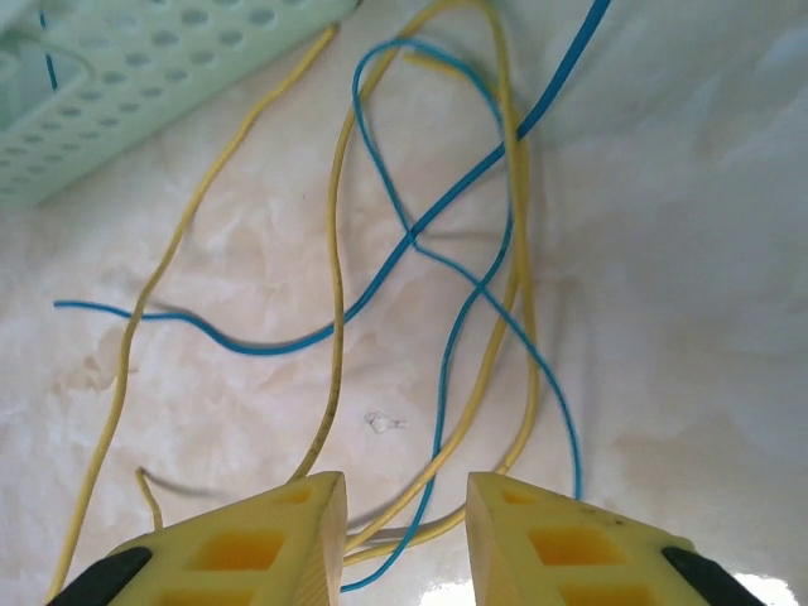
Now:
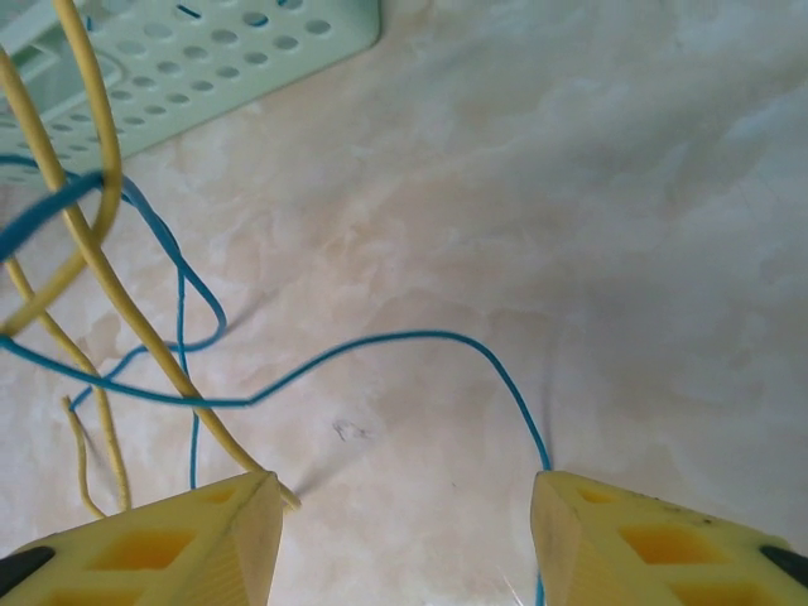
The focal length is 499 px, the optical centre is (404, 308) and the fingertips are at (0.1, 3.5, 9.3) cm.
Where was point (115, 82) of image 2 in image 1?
[83, 83]
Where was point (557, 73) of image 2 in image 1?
[562, 18]
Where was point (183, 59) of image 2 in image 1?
[153, 49]
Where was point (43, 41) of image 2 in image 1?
[2, 45]
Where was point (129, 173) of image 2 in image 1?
[111, 178]
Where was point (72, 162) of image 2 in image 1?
[47, 173]
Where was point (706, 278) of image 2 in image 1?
[754, 221]
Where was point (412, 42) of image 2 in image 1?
[395, 1]
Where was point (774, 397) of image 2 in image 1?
out of view
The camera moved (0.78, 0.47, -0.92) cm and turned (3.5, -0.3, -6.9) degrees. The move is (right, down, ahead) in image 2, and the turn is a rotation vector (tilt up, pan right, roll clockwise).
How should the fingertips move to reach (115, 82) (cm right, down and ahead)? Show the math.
Same point in image 1: (83, 83)
Lens distortion: small
With the camera's turn undone = (83, 83) rotated by (-3.5, 0.3, 6.9) degrees = (122, 84)
Shift in x = 122 - 115 = 7 px, too small to triangulate
Depth ≈ 18.8 cm
Right of the camera ≈ -11.1 cm
Down from the camera ≈ -8.6 cm
From the fingertips = (right, down, depth) - fingertips = (-11.1, -8.6, 18.8) - (0.1, 3.5, 9.3) = (-11.2, -12.1, 9.5) cm
Between the fingers? no
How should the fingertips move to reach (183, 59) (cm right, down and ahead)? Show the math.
Same point in image 1: (153, 49)
Lens distortion: small
With the camera's turn undone = (153, 49) rotated by (-3.5, 0.3, 6.9) degrees = (194, 60)
Shift in x = 194 - 183 = 11 px
Pixels from centre = 194 - 404 = -210 px
Depth = (focal length · move right - pixels from centre · move ahead) / shift = (499 · 0.78 - (-210) · (-0.92)) / 11 = (389.22 - 193.2) / 11 = 196.02 / 11 = 17.8 cm
Right of the camera ≈ -8.0 cm
Down from the camera ≈ -9.0 cm
From the fingertips = (right, down, depth) - fingertips = (-8.0, -9.0, 17.8) - (0.1, 3.5, 9.3) = (-8.1, -12.5, 8.5) cm
Between the fingers? no
